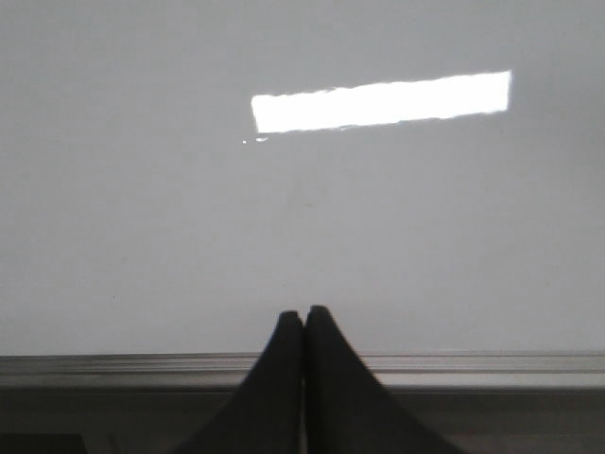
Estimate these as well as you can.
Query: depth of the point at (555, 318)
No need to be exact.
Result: 10 in
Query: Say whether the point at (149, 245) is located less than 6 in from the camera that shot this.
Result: no
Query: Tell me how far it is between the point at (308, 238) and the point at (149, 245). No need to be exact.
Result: 4 in
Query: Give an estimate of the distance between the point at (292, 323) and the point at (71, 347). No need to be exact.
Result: 9 in
